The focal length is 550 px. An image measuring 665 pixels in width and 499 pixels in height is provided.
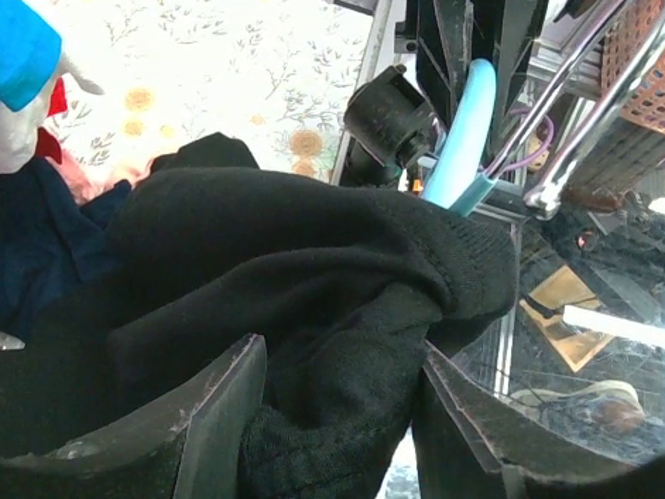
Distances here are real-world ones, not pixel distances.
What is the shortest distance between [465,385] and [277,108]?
2.063 ft

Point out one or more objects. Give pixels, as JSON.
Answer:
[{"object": "t-shirt", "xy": [311, 351]}]

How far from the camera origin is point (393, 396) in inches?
5.19

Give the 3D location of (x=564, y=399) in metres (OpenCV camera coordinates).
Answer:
(0.269, 0.174, 0.624)

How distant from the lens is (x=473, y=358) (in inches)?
24.74

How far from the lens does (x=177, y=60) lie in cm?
69.3

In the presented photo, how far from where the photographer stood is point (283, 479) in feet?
0.390

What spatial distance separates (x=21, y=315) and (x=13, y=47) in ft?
0.940

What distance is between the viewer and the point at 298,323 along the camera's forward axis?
6.63 inches

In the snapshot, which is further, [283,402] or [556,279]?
[556,279]

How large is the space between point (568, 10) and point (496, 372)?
408 mm

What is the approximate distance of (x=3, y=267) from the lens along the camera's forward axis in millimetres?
480

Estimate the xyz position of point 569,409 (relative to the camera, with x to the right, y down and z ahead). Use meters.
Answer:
(0.274, 0.185, 0.620)

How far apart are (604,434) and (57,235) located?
2.027 ft

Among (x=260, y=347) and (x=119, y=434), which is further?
(x=260, y=347)

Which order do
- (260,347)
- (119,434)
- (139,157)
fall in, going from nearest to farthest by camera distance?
(119,434) → (260,347) → (139,157)

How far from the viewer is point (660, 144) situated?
2.688 feet

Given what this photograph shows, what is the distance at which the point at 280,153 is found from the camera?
0.668 meters
